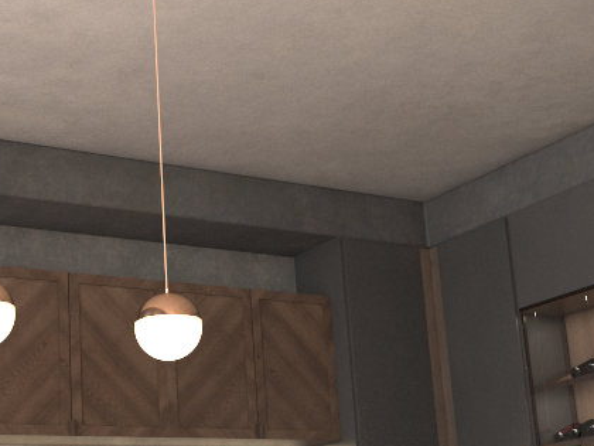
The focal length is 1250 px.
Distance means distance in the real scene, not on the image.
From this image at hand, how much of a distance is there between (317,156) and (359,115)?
23.9 inches

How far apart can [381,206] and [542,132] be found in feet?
4.08

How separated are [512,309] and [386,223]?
1.02 metres

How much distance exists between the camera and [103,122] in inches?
248

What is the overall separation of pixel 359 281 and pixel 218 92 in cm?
187

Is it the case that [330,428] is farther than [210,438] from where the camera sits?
Yes

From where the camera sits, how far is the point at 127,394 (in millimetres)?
6569

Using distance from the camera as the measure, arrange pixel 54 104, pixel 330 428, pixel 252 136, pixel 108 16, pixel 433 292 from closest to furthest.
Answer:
pixel 108 16
pixel 54 104
pixel 252 136
pixel 330 428
pixel 433 292

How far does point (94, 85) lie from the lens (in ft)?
19.2

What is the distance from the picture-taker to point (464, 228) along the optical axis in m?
7.61

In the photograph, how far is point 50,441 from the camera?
6444 mm

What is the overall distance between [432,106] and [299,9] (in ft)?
4.51

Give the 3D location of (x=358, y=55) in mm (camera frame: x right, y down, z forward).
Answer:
(281, -764, 5767)

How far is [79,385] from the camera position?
6.42 metres

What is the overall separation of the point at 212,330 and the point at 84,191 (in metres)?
1.07

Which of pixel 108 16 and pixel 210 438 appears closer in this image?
pixel 108 16

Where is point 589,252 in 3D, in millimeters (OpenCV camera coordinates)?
(1570, 162, 6752)

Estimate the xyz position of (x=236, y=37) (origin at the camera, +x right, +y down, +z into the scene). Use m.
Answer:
(-0.26, -0.81, 5.49)

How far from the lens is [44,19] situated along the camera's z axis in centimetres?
519

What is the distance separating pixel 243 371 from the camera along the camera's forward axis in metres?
7.01

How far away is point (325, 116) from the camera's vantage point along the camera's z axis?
6.45 meters

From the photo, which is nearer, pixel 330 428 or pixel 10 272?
pixel 10 272

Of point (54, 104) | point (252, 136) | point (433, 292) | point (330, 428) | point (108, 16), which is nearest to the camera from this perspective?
point (108, 16)
